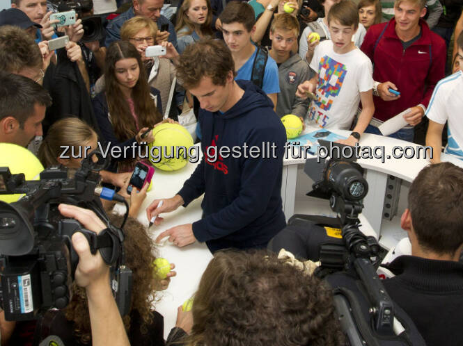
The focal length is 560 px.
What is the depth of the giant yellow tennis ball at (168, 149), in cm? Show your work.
Opposite edges: (170, 122), (170, 171)
True size ≈ 27.7 cm
Size in pixels = 171 − 122 = 49 px
Depth = focal length × true size ÷ size in pixels = 560 × 27.7 ÷ 49 = 316.6 cm
